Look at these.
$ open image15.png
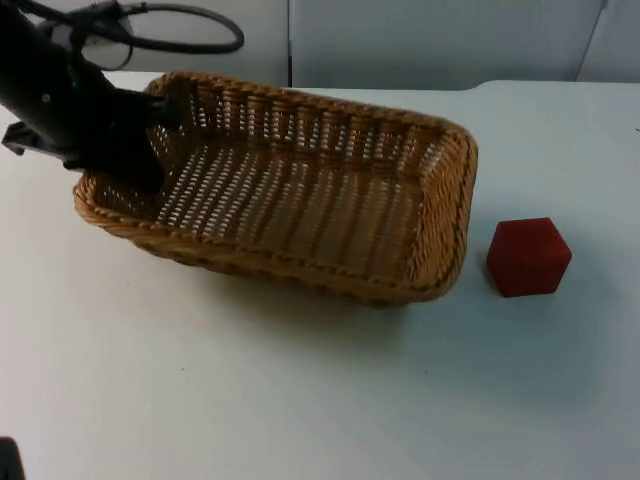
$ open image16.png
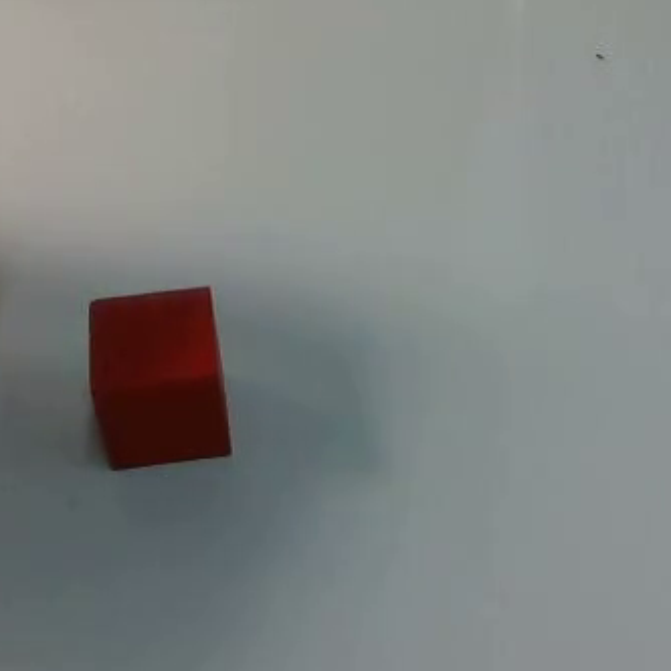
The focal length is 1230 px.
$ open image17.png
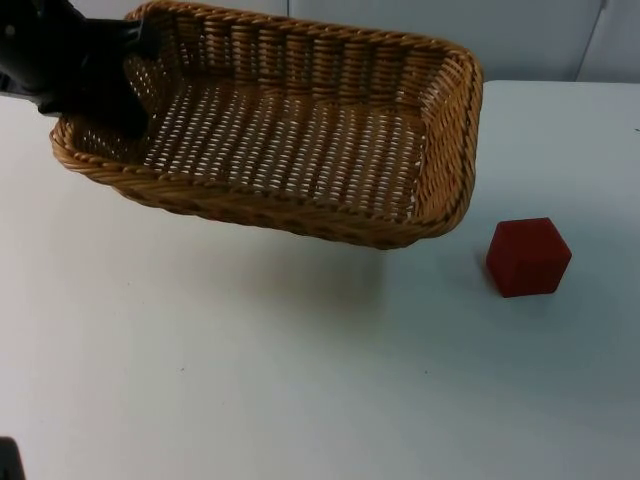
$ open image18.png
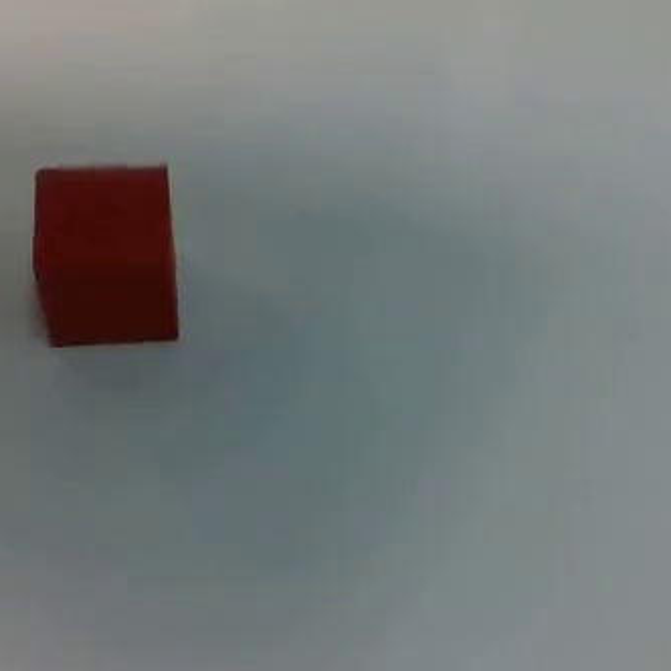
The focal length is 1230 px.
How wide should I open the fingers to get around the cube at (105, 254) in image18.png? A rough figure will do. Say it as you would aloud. Forty-nine millimetres
